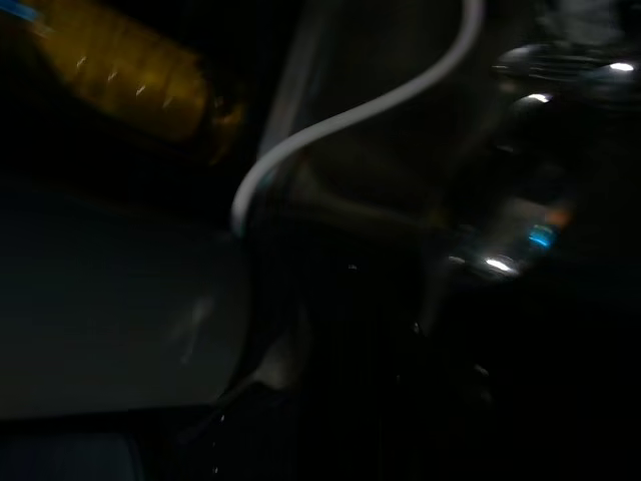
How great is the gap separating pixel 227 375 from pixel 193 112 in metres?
0.242

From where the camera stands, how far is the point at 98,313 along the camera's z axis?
0.396 feet

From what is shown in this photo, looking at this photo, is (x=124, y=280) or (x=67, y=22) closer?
(x=124, y=280)

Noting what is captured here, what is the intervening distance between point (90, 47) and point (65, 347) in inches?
9.42

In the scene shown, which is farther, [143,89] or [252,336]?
[143,89]

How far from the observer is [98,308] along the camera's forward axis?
0.395ft

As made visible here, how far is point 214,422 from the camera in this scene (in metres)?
0.126

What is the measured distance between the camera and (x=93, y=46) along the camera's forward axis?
280mm

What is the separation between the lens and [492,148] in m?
0.390

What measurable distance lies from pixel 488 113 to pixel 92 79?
0.304 metres

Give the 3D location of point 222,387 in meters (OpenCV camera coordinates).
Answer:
(-0.032, 0.047, 0.130)

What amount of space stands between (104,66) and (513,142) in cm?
34.5

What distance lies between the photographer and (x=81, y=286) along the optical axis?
0.118 meters

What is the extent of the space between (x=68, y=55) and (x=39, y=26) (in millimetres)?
21

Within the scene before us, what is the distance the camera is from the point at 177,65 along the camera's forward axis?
12.01 inches

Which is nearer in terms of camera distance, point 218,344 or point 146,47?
point 218,344

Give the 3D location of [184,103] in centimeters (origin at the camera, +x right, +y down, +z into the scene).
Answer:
(-10.6, -10.4, 30.9)

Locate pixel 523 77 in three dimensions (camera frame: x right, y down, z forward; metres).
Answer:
(0.161, -0.132, 0.328)

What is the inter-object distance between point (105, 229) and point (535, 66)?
33.3 cm

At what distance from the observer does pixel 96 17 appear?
0.277 meters

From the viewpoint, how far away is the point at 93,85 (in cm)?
28.6
